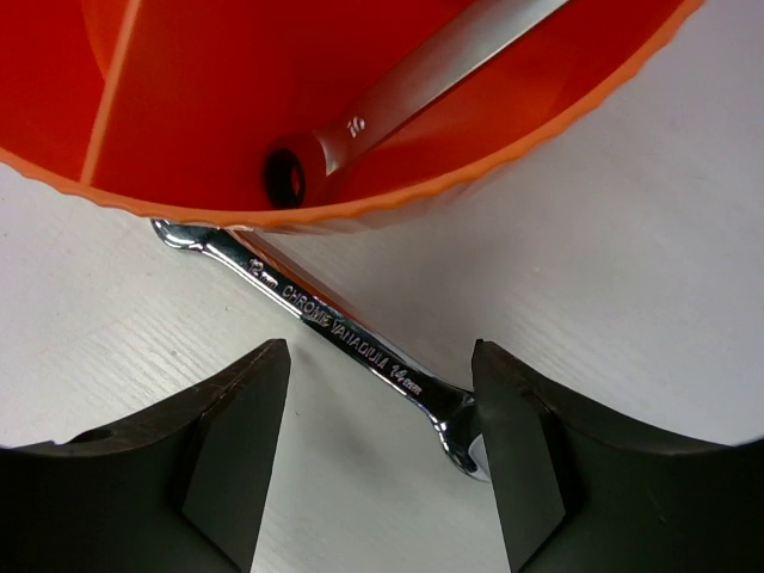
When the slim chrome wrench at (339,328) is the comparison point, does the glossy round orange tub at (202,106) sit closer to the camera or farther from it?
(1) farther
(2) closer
(2)
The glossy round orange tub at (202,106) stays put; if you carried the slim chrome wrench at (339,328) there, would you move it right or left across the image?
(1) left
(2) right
(1)
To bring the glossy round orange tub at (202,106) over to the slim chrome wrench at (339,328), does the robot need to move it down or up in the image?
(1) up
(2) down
(2)
